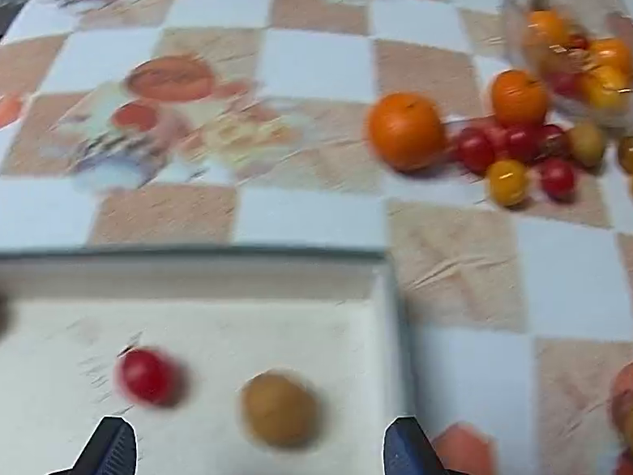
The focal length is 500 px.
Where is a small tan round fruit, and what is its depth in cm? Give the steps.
Location: (279, 410)
Edges: (280, 373), (280, 447)
Apparent size = 447 − 373 = 74 px
Real size ≈ 2.5 cm
Distance from the camera = focal length × real size ÷ apparent size = 500 × 2.5 ÷ 74 = 16.9 cm
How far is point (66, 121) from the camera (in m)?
0.25
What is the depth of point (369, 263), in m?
0.17
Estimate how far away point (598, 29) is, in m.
0.26
